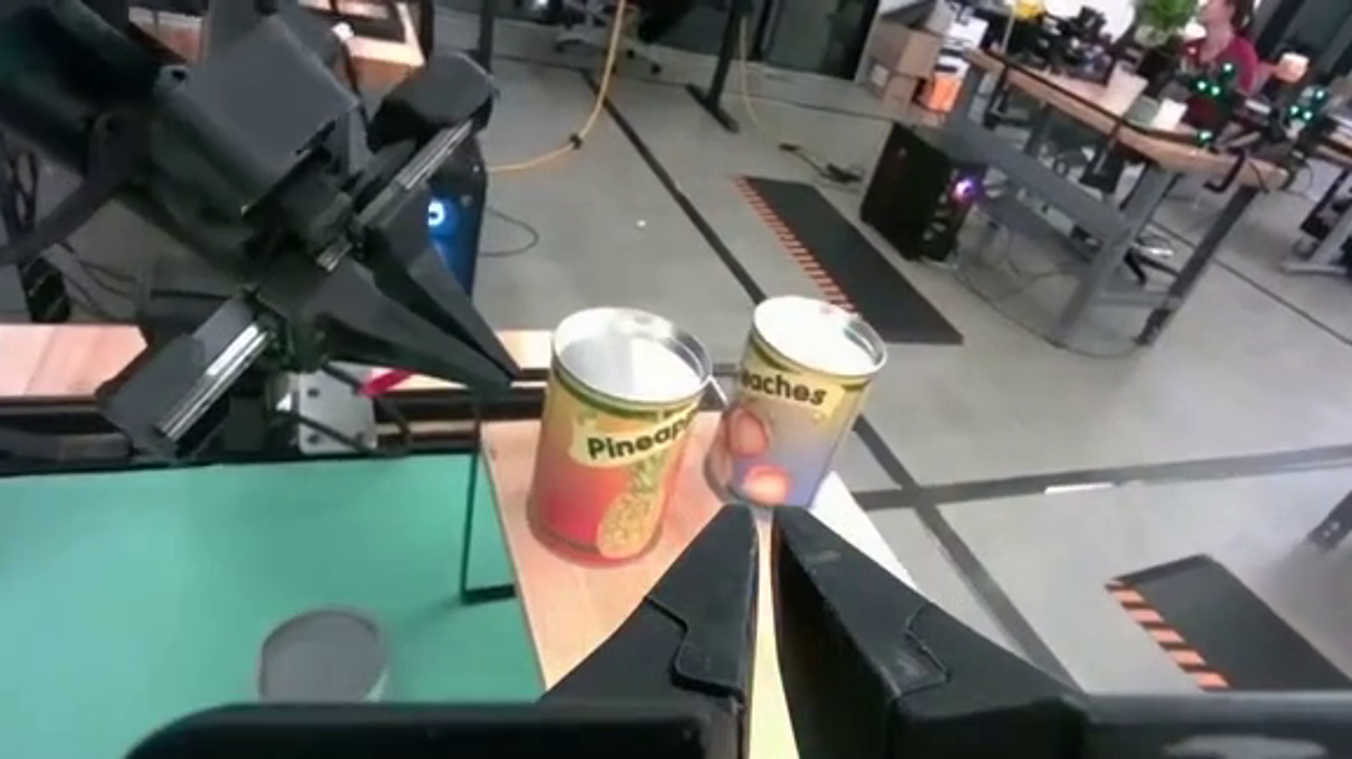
[request] What's the real length of the pineapple can near (612, 439), longest dimension (millimeters)? Number only.
[reply] 114
[request] I'm about to grab the pineapple can near (612, 439). How wide is it (millimeters)? Number only.
[reply] 61
[request] Guess how far the pineapple can near (612, 439) is from the lens. Measure in millimeters. Number only.
[reply] 313
